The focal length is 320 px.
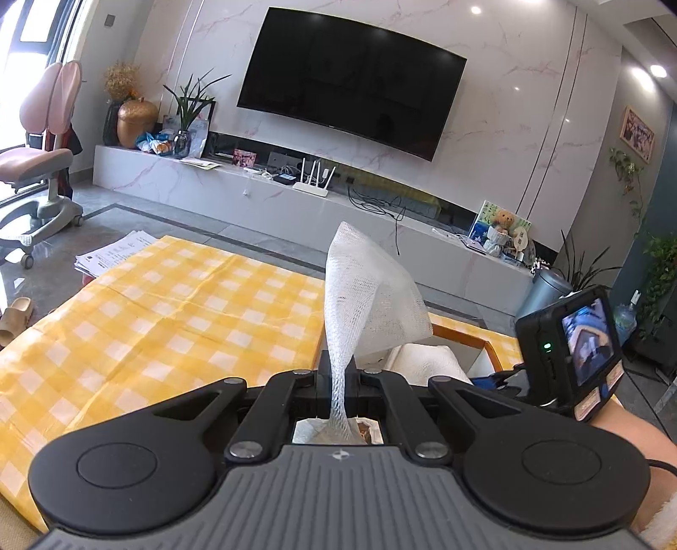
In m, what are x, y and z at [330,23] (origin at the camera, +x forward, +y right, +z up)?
(1.344, -0.055, 1.468)

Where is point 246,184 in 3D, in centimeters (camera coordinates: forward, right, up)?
(167.9, -53.0, 55.6)

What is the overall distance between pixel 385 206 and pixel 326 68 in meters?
0.904

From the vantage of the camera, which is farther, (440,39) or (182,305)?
(440,39)

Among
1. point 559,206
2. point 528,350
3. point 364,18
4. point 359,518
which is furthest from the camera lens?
point 559,206

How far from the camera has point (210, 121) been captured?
173.9 cm

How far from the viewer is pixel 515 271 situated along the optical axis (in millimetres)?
1748

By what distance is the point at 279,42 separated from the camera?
1.414 m

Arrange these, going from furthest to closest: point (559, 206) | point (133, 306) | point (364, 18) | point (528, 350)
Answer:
1. point (559, 206)
2. point (364, 18)
3. point (133, 306)
4. point (528, 350)

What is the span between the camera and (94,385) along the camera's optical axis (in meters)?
0.256

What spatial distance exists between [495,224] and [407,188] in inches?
23.81

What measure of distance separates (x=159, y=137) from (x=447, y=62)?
5.972 feet

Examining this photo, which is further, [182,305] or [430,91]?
[430,91]

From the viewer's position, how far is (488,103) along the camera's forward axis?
1.542 meters

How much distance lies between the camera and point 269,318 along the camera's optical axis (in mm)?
475

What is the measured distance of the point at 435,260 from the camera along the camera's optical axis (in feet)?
5.801

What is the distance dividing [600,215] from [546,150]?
27.68 inches

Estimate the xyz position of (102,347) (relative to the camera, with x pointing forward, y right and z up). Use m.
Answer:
(0.303, -0.291, -0.079)

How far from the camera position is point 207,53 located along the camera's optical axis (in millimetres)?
1514

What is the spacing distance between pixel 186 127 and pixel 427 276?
1.729 m

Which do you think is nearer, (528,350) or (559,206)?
(528,350)

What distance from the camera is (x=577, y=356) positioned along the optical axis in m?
0.162

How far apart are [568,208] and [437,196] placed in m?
0.990
